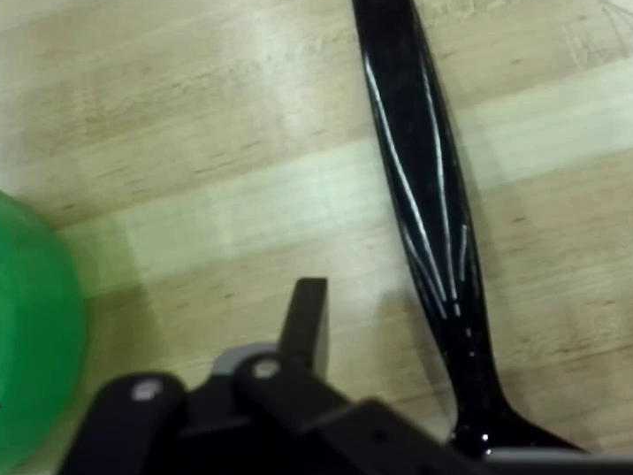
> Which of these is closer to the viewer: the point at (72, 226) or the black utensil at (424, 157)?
the black utensil at (424, 157)
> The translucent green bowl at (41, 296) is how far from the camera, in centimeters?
19.6 centimeters
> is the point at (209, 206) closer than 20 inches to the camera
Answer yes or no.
yes
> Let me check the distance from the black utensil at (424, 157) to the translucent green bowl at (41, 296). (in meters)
0.117 meters
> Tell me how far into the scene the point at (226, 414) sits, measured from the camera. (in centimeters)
11.2 centimeters
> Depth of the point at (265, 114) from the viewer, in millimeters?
219 millimeters
